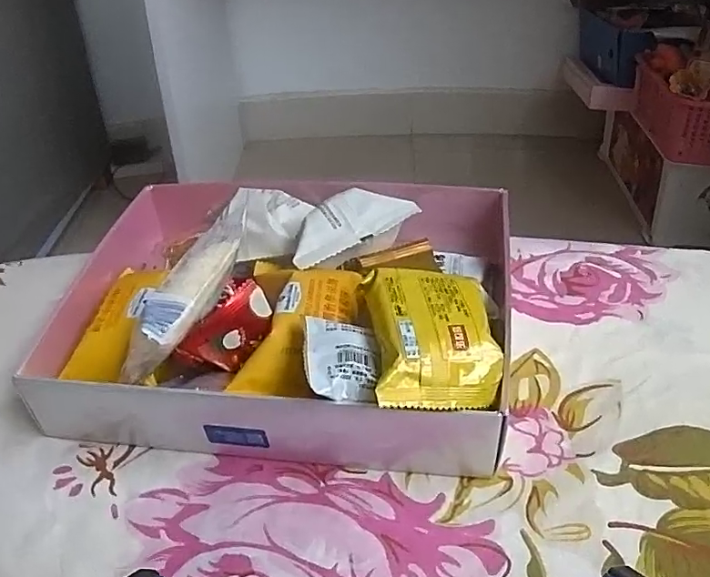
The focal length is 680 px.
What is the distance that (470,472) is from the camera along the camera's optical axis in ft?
1.02

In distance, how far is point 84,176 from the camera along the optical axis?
3.713 ft

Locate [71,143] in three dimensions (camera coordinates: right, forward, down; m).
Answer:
(-0.479, 1.076, -0.262)

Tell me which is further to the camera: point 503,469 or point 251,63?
point 251,63

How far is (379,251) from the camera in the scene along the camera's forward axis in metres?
0.39

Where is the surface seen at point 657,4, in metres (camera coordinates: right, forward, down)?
(0.476, 0.964, -0.484)

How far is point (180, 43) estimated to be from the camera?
2.930 feet

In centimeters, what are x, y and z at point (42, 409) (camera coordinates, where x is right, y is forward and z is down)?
(-16.9, 33.5, 6.0)

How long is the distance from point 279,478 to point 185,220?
236mm

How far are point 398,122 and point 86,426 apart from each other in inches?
42.26

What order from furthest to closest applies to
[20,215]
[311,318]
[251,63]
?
1. [251,63]
2. [20,215]
3. [311,318]

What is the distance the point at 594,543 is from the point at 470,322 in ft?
0.38

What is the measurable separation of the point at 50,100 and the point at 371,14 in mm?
576

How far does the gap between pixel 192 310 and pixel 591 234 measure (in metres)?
0.85

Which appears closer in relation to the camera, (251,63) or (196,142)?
(196,142)

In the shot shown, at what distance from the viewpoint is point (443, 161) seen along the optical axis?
1237 millimetres

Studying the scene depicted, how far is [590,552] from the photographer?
275 mm

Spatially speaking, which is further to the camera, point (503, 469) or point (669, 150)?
point (669, 150)

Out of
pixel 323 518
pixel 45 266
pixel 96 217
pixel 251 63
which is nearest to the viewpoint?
pixel 323 518

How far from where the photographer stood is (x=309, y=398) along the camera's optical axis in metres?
0.31

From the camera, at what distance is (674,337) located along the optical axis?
0.39 metres

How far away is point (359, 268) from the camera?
0.39 meters

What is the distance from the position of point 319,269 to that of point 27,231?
0.74 meters
